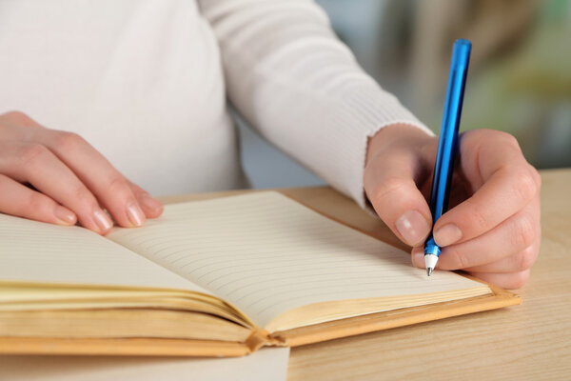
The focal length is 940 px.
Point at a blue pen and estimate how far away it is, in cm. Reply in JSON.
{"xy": [447, 146], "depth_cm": 52.6}
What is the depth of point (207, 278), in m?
0.481
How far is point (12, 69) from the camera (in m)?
0.746
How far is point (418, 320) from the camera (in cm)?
46.5
